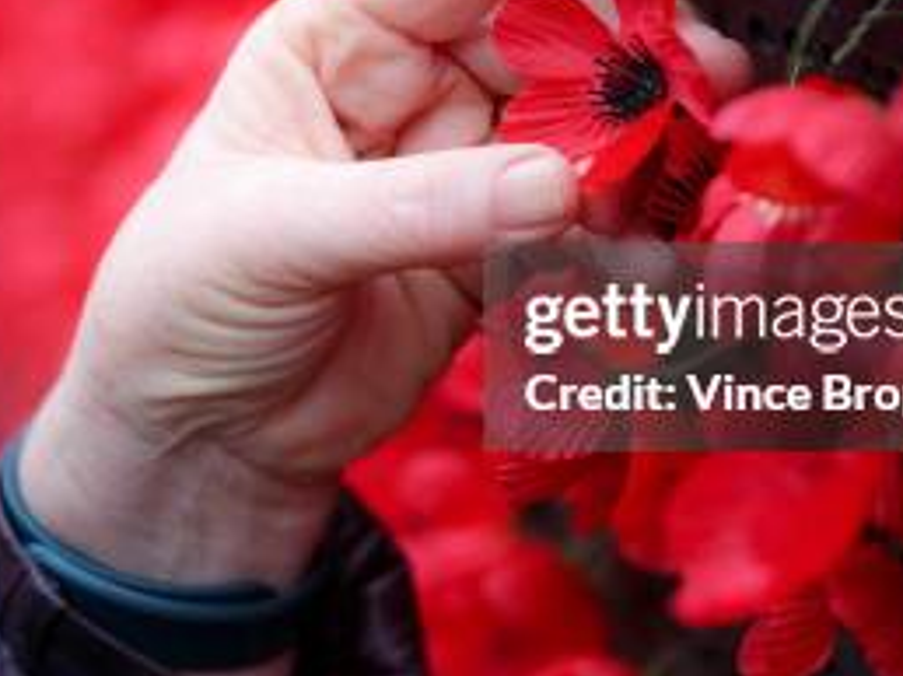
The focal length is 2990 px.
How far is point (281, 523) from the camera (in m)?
0.656
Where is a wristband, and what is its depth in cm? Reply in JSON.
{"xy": [155, 604], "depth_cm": 64.5}
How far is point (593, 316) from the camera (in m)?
0.581
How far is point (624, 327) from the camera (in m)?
0.579
